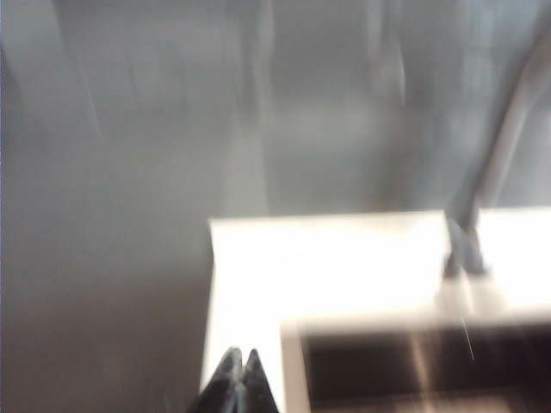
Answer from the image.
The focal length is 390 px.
farther of pixel 165,188 and pixel 466,272	pixel 466,272
pixel 426,279 depth from viewpoint (inches)	22.8
pixel 281,397 observed depth (inches)	16.3
pixel 5,218 vs pixel 156,354 farther	pixel 156,354
distance camera to pixel 151,154 (inches)	18.6
Euclidean distance pixel 426,279 to pixel 165,188 (inches)	15.5
